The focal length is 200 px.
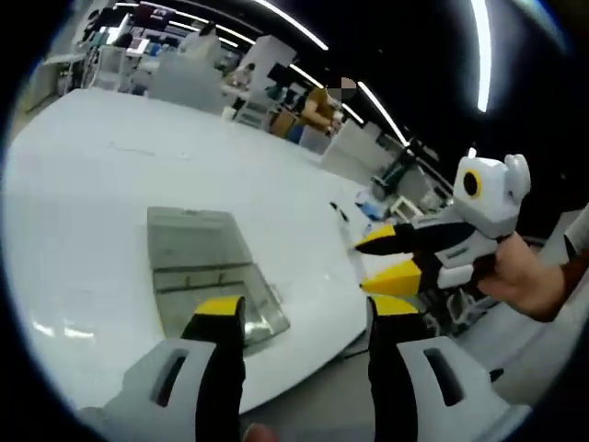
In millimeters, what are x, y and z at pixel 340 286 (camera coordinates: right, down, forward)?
(91, 175, 441)

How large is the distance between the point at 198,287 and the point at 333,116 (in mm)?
1733

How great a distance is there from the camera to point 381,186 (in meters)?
1.978

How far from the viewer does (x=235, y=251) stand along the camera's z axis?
302 millimetres

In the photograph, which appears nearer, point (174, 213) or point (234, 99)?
point (174, 213)

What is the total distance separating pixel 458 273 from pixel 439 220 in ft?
0.245

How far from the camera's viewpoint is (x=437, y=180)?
421.8 centimetres

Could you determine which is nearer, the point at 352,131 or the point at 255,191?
the point at 255,191

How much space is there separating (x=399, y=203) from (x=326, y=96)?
1.120 metres

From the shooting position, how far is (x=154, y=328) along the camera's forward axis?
15.7cm

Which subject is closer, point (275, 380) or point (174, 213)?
point (275, 380)

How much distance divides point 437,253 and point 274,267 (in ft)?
0.993

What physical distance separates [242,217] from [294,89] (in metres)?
4.539

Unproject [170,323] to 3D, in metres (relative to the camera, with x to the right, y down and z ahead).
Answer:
(-0.169, 0.140, 0.177)

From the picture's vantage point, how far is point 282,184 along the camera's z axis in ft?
2.318

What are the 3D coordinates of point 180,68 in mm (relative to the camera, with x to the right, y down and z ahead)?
(-712, -846, 727)

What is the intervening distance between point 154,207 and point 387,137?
564.8 cm

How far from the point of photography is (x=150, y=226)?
22.7cm

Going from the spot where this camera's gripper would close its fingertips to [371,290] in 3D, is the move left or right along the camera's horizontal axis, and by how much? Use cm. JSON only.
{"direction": "right", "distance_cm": 5.8}

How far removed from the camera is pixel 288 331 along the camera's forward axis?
276 millimetres

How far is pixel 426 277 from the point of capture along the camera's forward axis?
12.5cm

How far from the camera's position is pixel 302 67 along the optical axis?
12.909ft

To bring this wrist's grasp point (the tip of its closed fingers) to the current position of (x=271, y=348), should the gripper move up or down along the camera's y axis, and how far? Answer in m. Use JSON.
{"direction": "down", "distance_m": 0.148}

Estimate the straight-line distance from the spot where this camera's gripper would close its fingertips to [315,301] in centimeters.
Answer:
26.8

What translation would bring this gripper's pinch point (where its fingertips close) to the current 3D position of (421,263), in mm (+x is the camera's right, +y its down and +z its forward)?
(98, -10, 9)

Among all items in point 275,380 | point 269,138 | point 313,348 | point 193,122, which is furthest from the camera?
point 269,138

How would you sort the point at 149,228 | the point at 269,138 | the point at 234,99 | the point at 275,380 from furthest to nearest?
the point at 234,99 > the point at 269,138 > the point at 149,228 > the point at 275,380
